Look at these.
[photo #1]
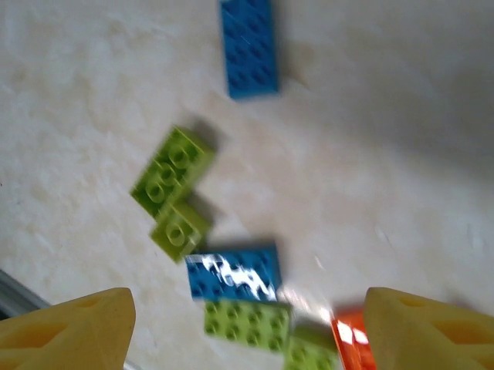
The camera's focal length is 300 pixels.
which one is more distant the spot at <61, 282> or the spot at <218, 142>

The spot at <61, 282>.

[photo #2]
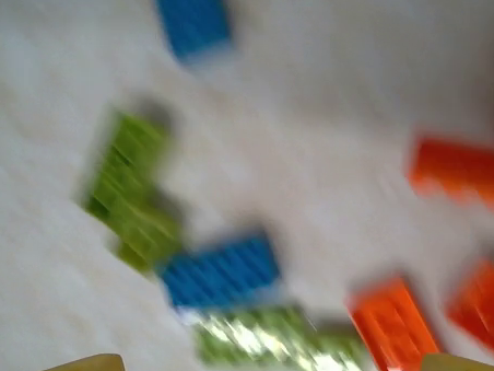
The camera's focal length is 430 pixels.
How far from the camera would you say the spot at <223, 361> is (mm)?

Approx. 240 mm.

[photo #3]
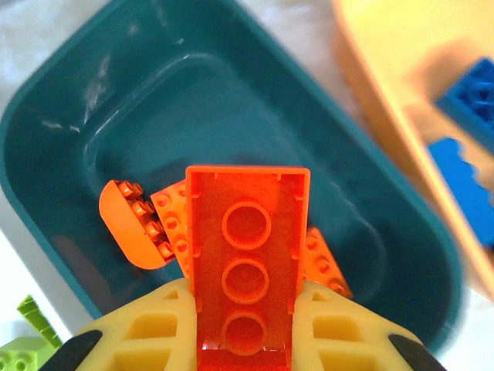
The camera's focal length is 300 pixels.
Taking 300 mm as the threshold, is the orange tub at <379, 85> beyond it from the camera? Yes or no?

No.

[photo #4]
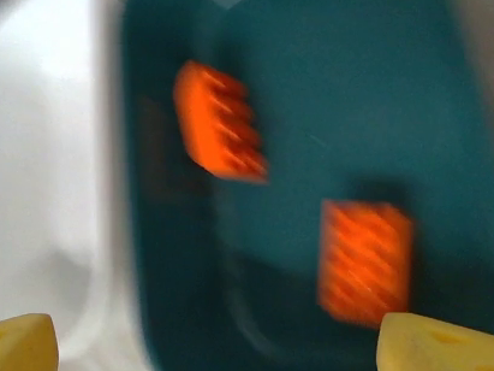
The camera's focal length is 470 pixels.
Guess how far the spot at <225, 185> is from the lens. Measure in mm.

Approx. 276 mm.

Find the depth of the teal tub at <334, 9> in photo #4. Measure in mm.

Approx. 245 mm.

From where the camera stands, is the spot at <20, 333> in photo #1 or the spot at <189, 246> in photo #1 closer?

The spot at <20, 333> in photo #1.

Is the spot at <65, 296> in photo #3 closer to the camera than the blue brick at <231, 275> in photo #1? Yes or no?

Yes.

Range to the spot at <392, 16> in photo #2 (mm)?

Approx. 216 mm.

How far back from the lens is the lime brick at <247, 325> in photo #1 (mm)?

Approx. 214 mm.

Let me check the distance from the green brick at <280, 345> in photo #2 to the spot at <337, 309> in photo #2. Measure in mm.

Approx. 37 mm.

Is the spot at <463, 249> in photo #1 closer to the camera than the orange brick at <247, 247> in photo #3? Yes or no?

No.

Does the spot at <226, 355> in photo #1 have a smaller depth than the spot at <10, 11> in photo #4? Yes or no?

Yes.

